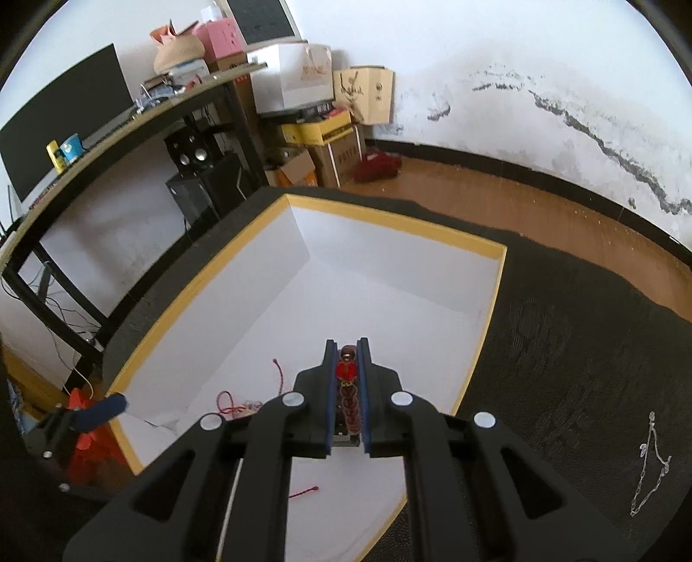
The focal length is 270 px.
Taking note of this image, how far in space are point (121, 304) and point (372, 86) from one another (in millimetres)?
1721

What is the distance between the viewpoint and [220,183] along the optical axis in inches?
35.53

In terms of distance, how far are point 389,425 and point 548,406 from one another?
0.237m

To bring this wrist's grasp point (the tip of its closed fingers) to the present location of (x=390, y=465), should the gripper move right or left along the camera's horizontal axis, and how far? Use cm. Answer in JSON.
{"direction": "right", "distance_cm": 3.6}

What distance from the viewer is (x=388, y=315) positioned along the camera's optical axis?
0.945ft

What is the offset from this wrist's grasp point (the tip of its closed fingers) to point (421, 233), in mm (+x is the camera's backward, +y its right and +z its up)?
(-95, 63, 81)

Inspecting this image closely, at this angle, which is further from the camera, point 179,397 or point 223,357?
point 223,357

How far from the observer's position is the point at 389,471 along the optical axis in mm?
185

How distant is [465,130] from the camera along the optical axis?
115.7 cm

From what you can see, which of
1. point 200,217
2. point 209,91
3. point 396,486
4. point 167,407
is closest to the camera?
point 396,486

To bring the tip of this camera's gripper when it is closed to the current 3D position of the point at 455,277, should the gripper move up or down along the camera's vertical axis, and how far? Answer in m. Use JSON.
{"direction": "up", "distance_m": 0.042}

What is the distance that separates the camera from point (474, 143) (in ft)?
3.886

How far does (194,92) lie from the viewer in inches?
20.02

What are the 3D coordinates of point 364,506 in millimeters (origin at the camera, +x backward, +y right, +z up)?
(-167, 14, -191)

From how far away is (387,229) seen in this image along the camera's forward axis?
0.244 metres

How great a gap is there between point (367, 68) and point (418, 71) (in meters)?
0.272

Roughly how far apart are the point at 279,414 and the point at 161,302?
437 mm

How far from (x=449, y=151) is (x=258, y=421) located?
1597mm

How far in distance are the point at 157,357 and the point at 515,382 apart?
35.5 cm

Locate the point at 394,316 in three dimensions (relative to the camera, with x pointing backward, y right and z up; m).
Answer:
(-0.286, 0.051, -0.036)

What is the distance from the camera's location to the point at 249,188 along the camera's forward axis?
3.374 ft

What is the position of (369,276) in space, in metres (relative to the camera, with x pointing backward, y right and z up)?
(-0.320, 0.026, 0.008)

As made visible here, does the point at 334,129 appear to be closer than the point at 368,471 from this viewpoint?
No

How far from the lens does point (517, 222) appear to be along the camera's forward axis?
99.2cm

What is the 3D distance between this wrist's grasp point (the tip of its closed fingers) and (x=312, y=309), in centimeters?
18.7

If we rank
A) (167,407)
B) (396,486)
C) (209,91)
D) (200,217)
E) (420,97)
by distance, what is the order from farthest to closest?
(420,97) → (200,217) → (209,91) → (167,407) → (396,486)

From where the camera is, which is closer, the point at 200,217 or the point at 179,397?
the point at 179,397
